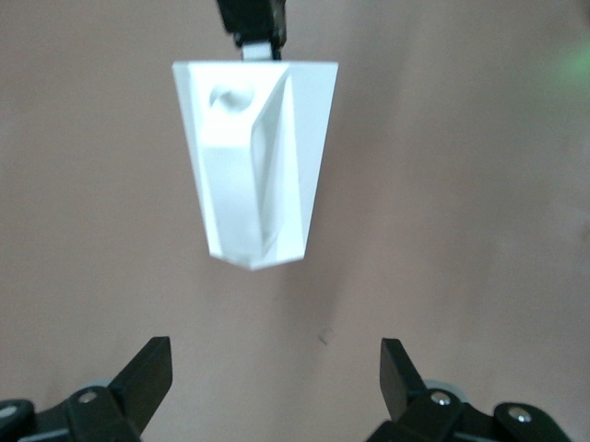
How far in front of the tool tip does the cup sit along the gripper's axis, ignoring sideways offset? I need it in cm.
7.2 cm
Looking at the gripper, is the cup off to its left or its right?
Left
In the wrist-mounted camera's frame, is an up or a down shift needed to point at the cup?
Up
